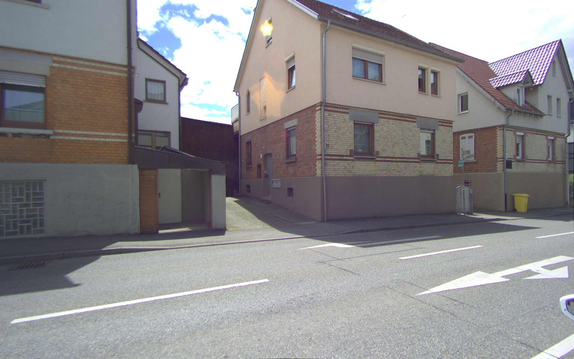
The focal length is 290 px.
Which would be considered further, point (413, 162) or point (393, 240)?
point (413, 162)

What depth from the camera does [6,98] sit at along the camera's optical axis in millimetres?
7311

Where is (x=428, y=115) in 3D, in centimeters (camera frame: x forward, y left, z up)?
(1454, -688, 316)

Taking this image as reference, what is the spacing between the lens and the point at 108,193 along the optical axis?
7951mm

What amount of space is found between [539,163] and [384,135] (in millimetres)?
15217

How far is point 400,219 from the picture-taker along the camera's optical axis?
454 inches

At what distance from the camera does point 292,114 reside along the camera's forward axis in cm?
1314

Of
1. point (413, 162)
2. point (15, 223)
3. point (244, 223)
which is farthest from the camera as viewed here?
point (413, 162)

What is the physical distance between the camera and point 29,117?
7.45 metres

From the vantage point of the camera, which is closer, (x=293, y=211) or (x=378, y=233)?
(x=378, y=233)

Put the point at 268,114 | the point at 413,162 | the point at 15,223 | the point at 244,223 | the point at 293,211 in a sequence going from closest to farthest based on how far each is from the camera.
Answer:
1. the point at 15,223
2. the point at 244,223
3. the point at 293,211
4. the point at 413,162
5. the point at 268,114

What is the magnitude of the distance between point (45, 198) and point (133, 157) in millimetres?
2203

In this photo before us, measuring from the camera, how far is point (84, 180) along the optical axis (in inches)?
302

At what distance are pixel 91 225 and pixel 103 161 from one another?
5.46 feet

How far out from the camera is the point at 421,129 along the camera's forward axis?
49.2 feet

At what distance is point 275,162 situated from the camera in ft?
48.5

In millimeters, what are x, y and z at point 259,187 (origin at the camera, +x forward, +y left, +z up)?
(16298, 1639, -317)

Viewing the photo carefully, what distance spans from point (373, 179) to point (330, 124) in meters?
3.08

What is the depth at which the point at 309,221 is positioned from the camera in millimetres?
10752

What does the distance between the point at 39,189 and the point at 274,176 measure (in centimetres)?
913

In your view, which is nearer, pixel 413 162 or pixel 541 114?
pixel 413 162

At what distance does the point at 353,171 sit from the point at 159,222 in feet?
25.4

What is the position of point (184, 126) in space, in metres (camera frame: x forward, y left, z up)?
(19.17, 6.83, 3.42)
